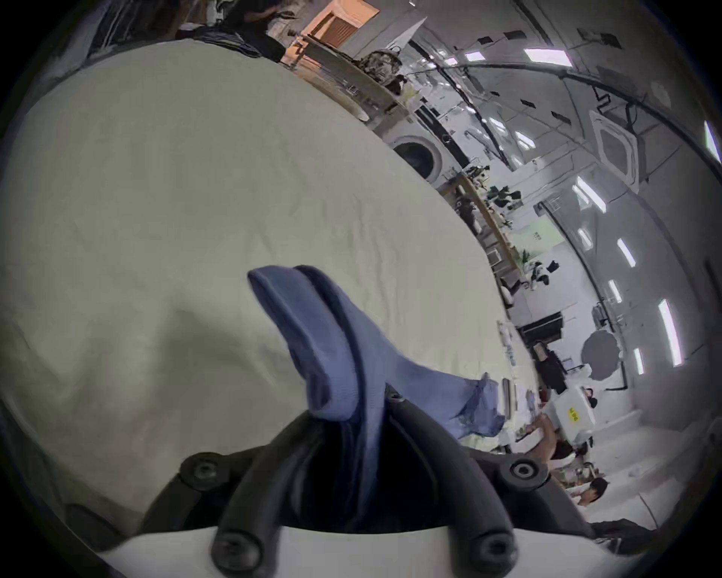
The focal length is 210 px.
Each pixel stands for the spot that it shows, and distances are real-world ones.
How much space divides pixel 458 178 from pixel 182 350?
1885 mm

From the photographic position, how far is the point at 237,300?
0.181 meters

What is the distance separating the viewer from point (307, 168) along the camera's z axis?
334mm

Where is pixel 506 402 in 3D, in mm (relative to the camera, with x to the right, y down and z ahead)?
(536, 420, 602)

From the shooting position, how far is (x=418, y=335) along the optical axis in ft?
1.232

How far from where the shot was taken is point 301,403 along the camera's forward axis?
0.615 feet

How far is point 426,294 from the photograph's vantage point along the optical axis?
0.450 m

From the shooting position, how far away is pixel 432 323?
0.426 m

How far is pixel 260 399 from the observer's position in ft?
0.529

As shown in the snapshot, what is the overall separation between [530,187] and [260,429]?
25.515 feet

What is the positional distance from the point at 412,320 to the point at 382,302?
0.082 m

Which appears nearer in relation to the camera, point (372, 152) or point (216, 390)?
point (216, 390)

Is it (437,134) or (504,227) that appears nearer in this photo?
(437,134)

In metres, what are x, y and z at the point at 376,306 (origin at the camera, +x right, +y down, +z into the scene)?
(0.024, 0.026, 0.324)

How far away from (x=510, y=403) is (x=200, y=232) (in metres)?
1.003

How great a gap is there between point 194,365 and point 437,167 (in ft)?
5.672

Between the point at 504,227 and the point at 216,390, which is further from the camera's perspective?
the point at 504,227

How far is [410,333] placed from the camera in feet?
1.181

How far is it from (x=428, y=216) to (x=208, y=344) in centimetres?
72.2

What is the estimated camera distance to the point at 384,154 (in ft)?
2.282

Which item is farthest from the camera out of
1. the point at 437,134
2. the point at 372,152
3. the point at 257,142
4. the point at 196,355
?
the point at 437,134

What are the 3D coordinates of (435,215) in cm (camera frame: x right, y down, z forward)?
(28.9, -29.1, 77.6)

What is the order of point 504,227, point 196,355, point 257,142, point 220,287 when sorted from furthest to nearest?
point 504,227 > point 257,142 > point 220,287 > point 196,355
